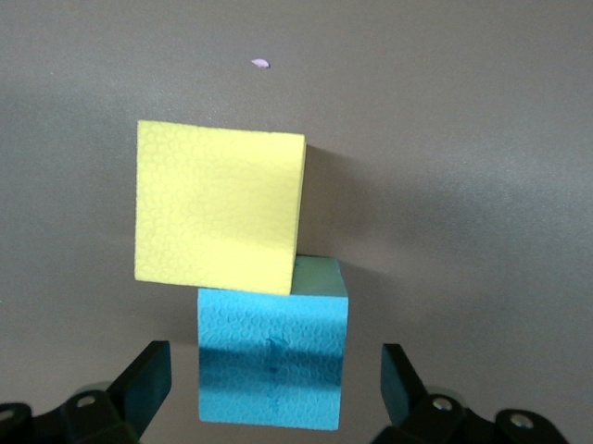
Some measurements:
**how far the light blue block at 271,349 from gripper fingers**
2.3 centimeters

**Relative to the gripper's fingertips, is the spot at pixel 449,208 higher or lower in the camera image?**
higher

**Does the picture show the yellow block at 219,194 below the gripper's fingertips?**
no

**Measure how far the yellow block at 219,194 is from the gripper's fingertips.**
8.3 centimeters

